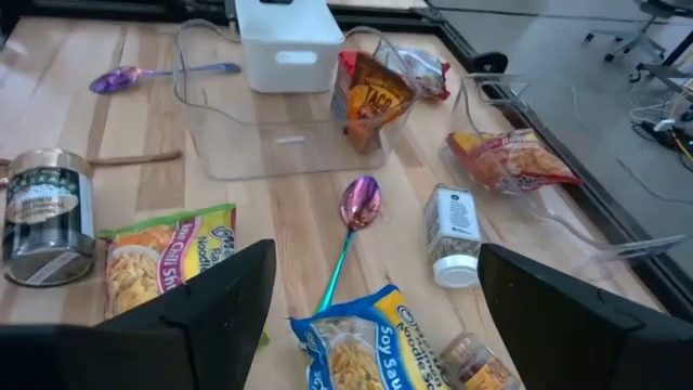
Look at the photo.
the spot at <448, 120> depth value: 54.9 cm
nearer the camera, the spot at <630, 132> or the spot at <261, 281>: The spot at <261, 281>
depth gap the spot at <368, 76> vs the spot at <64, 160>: 8.8 cm
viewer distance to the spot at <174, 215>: 33.3 cm
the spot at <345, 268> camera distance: 35.0 cm
